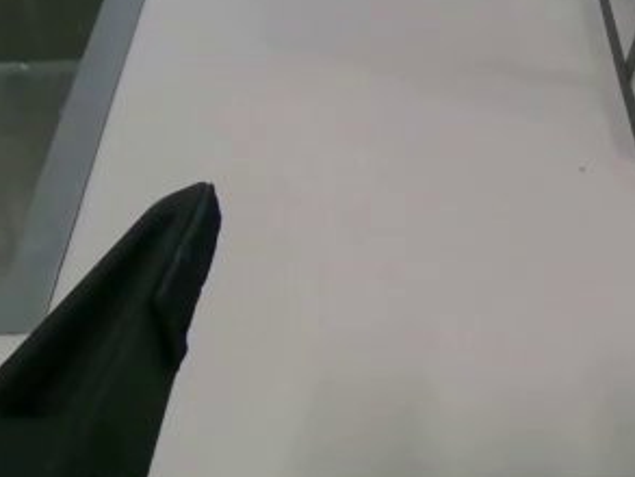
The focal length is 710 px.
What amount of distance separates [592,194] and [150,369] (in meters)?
0.255

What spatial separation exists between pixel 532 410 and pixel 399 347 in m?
0.058

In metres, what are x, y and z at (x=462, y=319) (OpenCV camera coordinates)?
(0.060, 0.033, 0.285)

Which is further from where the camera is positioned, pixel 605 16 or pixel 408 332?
pixel 605 16

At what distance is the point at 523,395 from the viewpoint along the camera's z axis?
0.262m

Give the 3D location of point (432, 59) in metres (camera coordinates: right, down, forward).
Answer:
(0.061, -0.095, 0.372)

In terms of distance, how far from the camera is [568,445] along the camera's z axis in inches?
9.79

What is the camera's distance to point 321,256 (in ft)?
1.026

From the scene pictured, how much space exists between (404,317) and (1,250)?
15.97 inches

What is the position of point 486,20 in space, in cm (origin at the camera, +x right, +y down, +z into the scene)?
(9.4, -12.1, 38.5)

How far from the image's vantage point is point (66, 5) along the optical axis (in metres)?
0.632

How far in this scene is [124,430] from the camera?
0.317ft

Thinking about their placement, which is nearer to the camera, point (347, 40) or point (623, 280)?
point (623, 280)

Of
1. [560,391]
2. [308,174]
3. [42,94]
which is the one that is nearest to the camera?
[560,391]

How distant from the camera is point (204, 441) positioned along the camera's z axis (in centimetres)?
27.4

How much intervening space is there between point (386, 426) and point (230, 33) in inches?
9.47

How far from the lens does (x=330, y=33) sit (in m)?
0.394

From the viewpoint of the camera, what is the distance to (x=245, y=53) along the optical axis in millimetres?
393

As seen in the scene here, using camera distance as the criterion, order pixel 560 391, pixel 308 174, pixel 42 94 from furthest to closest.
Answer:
pixel 42 94 > pixel 308 174 > pixel 560 391

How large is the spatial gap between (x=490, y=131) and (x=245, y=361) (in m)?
0.159

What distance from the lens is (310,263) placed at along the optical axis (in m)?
0.311

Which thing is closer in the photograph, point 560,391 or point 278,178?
point 560,391

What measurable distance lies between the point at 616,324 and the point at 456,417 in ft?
0.252
